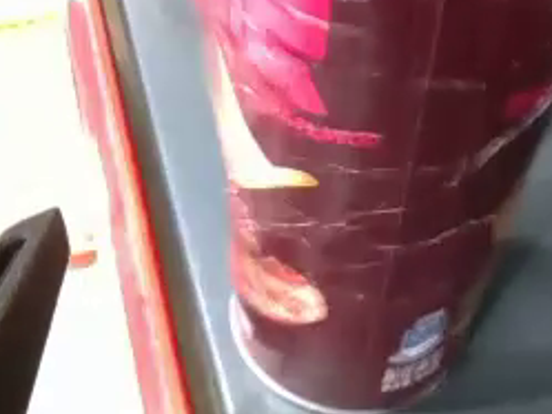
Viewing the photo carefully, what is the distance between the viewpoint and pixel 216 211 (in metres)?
0.235

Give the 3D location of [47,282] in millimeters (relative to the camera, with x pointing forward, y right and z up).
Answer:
(112, -35, -12)

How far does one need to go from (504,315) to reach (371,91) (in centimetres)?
12.8

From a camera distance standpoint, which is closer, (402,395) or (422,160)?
(422,160)

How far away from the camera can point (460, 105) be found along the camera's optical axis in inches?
4.16

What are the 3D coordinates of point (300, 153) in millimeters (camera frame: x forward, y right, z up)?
(119, 4, 9)

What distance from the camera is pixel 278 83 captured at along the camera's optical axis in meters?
0.110

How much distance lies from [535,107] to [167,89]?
17.9cm

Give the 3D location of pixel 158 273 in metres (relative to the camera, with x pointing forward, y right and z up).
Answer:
(0.226, -0.037, -0.021)

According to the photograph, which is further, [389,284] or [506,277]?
[506,277]

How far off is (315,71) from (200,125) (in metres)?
0.156

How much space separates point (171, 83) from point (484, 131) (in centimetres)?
17.7

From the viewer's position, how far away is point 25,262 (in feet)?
0.343

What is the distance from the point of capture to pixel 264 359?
0.623 feet

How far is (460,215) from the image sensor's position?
0.127m

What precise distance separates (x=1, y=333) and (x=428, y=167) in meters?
0.068

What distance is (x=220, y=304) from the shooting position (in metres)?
0.214

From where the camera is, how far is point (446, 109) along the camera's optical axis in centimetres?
10.6

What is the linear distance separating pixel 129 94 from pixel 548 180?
0.153 m

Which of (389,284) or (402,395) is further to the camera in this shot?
(402,395)

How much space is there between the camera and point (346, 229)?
0.130 m
